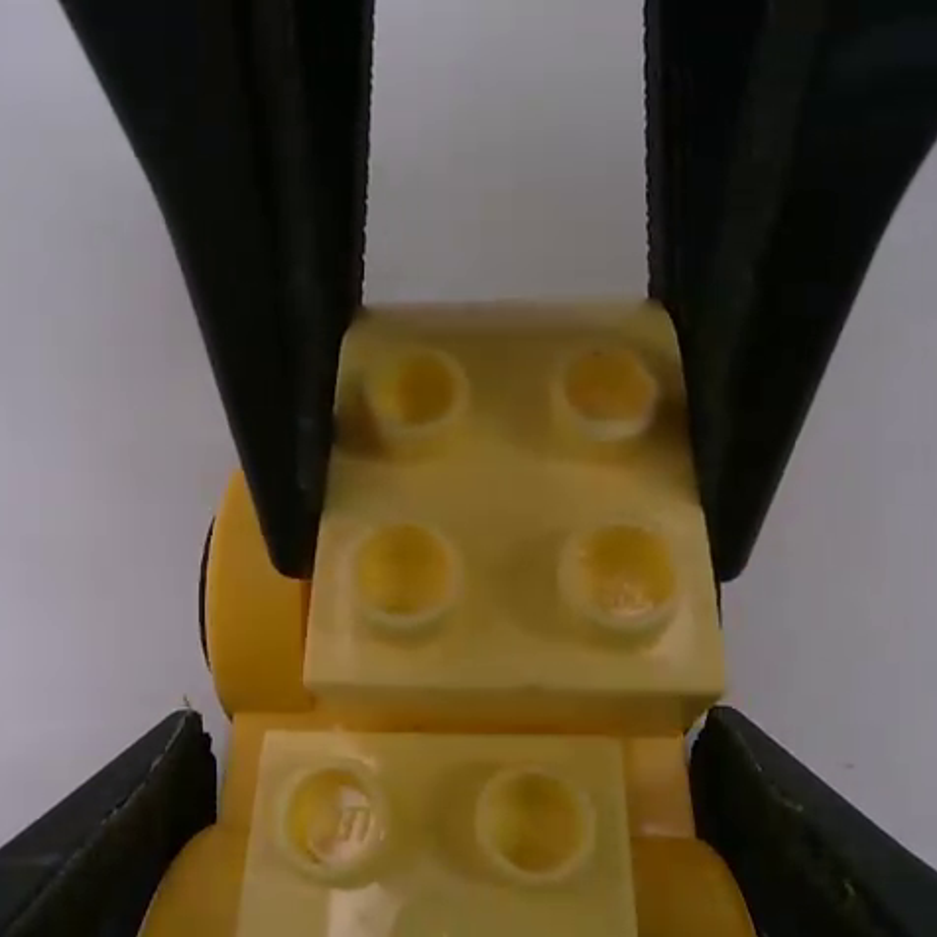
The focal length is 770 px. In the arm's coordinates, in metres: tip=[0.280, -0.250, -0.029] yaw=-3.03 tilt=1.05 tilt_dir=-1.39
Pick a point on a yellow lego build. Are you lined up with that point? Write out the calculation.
Yellow lego build: at (428, 912)
Spot straight below the gripper: (438, 758)
Offset right in the picture ≈ 0.003 m
Offset up in the picture ≈ -0.018 m
Picture right, in the arm's axes = (cos(yaw), sin(yaw)) = (cos(-3.03), sin(-3.03)) = (-0.994, -0.111)
Picture up, in the arm's axes = (-sin(yaw), cos(yaw)) = (0.111, -0.994)
Move = offset right × picture right + offset up × picture up = 0.003 × (-0.994, -0.111) + (-0.018) × (0.111, -0.994) = (-0.005, 0.018) m
Target = tip + move = (0.280, -0.250) + (-0.005, 0.018) = (0.275, -0.232) m
Distance to move = √((-0.005)² + 0.018²) = 0.019 m
Lined up (within 0.02 m)? 0.019 < 0.02, so yes
